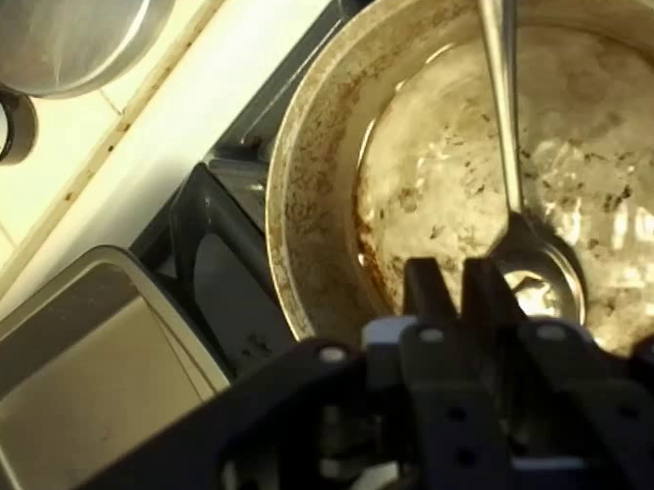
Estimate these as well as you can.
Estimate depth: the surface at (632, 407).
roughly 99mm
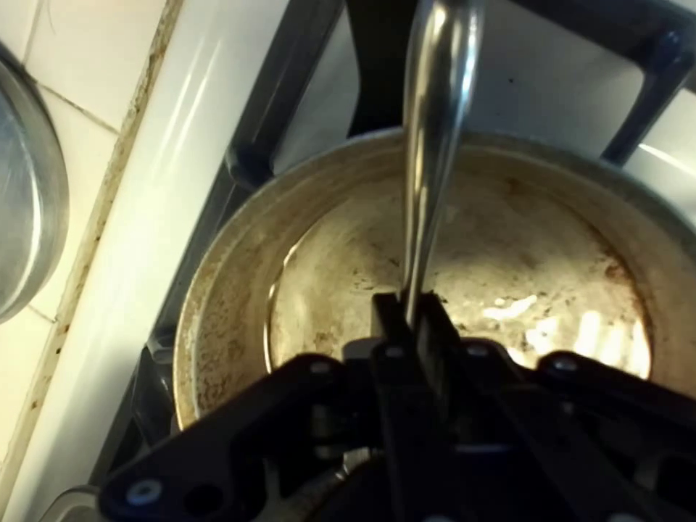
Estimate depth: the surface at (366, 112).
roughly 227mm
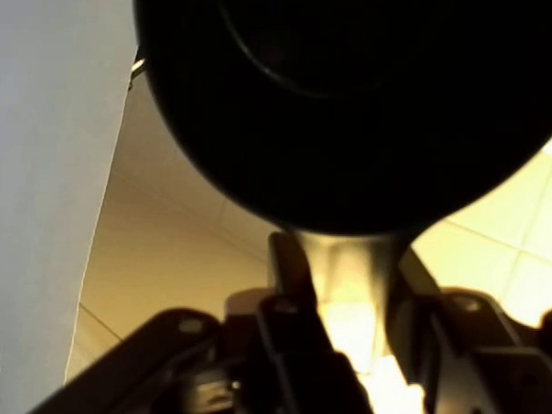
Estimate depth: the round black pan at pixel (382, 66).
roughly 174mm
